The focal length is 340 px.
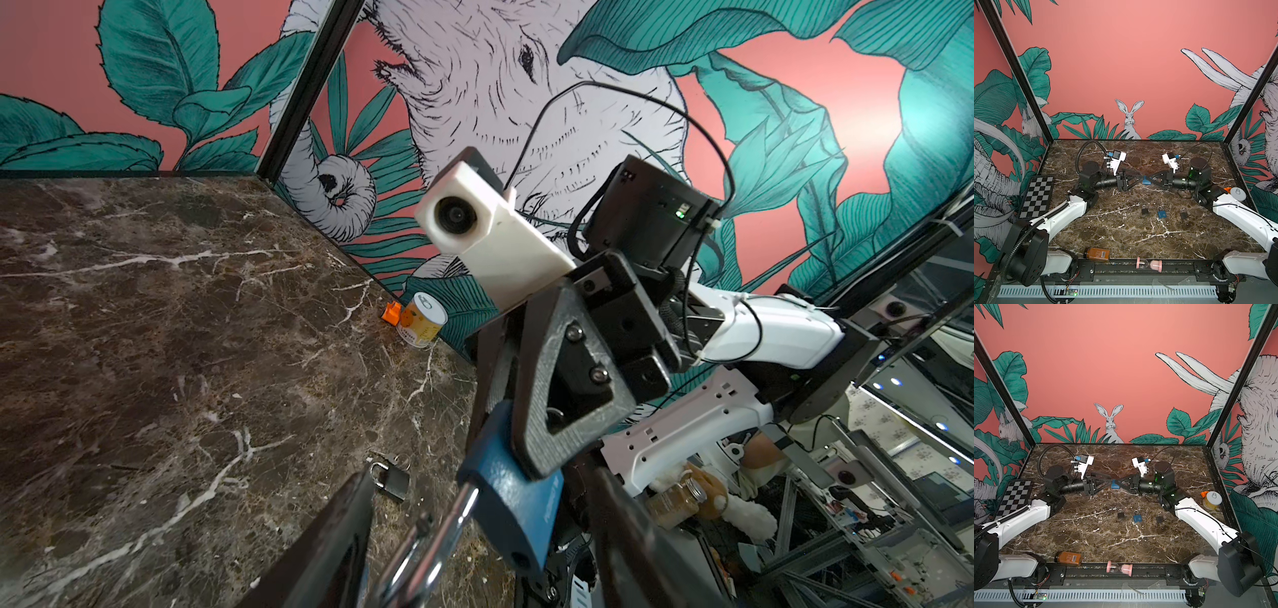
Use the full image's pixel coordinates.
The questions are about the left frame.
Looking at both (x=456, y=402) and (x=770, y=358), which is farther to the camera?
(x=456, y=402)

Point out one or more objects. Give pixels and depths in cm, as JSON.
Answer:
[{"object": "blue padlock", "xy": [508, 505], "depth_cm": 10.0}]

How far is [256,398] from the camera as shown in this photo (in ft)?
1.215

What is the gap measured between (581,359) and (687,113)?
2.029 ft

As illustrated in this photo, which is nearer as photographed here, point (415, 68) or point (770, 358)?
point (770, 358)

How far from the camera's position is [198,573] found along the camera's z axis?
0.826ft

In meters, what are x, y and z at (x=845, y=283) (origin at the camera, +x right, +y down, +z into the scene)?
(0.675, -0.016, 0.623)

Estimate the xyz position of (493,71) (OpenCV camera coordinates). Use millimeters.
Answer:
(29, -380, 624)

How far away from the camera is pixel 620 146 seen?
24.37 inches

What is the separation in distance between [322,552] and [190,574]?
0.293 meters

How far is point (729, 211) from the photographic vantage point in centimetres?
62.1

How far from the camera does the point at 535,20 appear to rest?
1.929ft

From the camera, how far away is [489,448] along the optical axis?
0.107m

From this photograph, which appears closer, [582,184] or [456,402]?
[456,402]

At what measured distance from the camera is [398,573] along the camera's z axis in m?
0.081

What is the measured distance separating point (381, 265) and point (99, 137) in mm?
450

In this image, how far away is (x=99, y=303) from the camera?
0.334m
